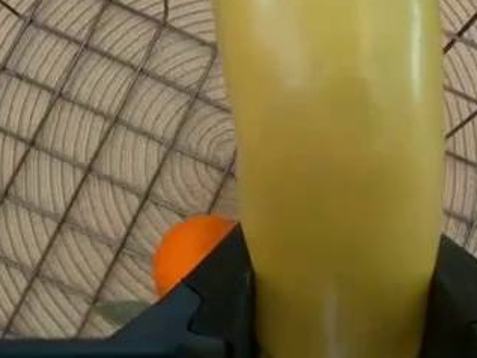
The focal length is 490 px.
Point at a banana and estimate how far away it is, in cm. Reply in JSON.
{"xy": [327, 112], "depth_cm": 7.2}
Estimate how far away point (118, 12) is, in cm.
23.0
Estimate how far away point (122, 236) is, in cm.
21.6
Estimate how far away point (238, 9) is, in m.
0.074
